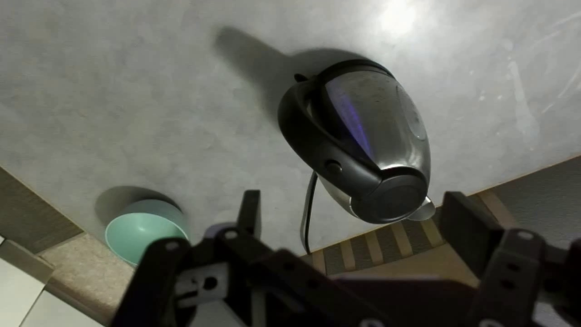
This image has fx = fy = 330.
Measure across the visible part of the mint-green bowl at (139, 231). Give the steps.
Physical size ≈ 14.4 cm
Opposite edges: (108, 247), (180, 210)
Apparent size = √((180 − 108)² + (247 − 210)²) = 81 px
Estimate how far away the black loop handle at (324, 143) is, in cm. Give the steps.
Physical size ≈ 14.1 cm
Opposite edges: (286, 92), (363, 196)
Apparent size = √((363 − 286)² + (196 − 92)²) = 129 px
Depth = focal length × physical size ÷ apparent size = 330 × 14.1 ÷ 129 = 36.1 cm
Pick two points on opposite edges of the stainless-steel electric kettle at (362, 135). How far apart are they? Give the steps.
Physical size ≈ 24.5 cm
Opposite edges: (313, 76), (429, 217)
Apparent size = √((429 − 313)² + (217 − 76)²) = 183 px
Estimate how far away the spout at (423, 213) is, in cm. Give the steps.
Physical size ≈ 3.3 cm
Opposite edges: (416, 221), (433, 203)
Apparent size = √((433 − 416)² + (221 − 203)²) = 25 px
Depth = focal length × physical size ÷ apparent size = 330 × 3.3 ÷ 25 = 43.6 cm
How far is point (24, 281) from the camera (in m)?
1.752
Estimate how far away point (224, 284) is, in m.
0.115
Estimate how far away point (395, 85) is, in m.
0.441
